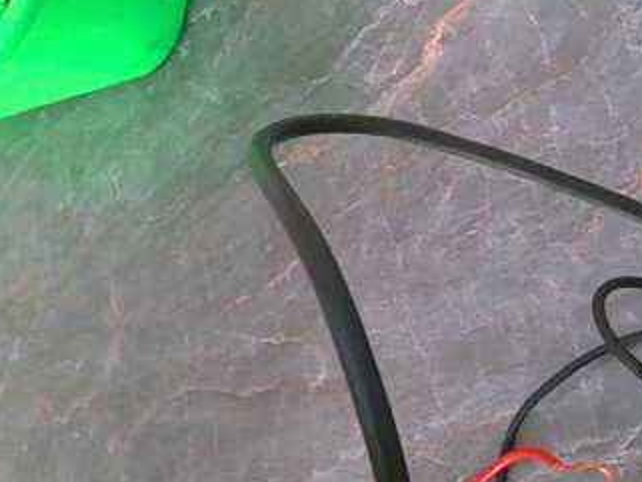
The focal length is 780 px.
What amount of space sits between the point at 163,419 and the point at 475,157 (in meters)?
0.208

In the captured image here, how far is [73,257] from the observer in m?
0.482

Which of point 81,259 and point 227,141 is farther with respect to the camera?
point 81,259

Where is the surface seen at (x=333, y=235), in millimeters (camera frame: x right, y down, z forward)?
(6, -2, 331)

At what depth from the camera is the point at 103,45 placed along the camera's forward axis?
1.324 feet

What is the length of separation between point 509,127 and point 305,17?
0.136 m

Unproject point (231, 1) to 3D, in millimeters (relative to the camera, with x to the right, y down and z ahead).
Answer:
(-46, -125, 418)

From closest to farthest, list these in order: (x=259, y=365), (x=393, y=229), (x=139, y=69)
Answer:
(x=393, y=229), (x=259, y=365), (x=139, y=69)

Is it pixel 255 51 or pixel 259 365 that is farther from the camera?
pixel 255 51

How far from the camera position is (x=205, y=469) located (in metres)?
0.360

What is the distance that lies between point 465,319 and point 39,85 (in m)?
0.294

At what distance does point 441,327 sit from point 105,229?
0.247 m

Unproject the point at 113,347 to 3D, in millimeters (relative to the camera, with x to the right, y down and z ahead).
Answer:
(-109, 57, 432)

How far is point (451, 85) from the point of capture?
0.301 metres

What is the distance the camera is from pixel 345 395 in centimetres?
30.9

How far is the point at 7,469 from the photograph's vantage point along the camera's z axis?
489 mm

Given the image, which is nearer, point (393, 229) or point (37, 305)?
point (393, 229)

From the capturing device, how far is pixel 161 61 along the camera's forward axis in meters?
0.440

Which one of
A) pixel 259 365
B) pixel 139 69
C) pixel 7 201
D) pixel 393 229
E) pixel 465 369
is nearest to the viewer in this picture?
pixel 465 369

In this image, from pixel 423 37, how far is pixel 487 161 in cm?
6.8

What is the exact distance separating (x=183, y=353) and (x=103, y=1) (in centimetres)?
17.3

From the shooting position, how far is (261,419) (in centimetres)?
34.1

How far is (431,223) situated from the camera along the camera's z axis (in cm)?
29.5
